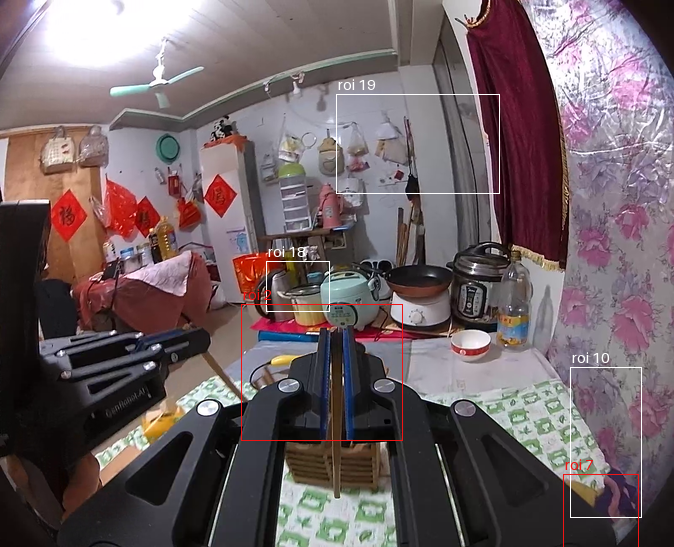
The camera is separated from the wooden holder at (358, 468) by 29.3 centimetres.
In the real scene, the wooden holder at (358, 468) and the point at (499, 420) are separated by 30.7 centimetres, point to point.
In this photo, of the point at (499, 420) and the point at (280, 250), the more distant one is the point at (280, 250).
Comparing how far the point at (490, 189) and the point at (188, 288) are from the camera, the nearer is the point at (490, 189).
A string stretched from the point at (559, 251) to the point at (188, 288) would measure 213.2 centimetres.
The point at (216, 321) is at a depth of 234.4 centimetres.
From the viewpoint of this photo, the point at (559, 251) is 46.2 centimetres away.
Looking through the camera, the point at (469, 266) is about 82.3 centimetres away.
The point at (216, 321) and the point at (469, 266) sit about 231.7 centimetres from each other.
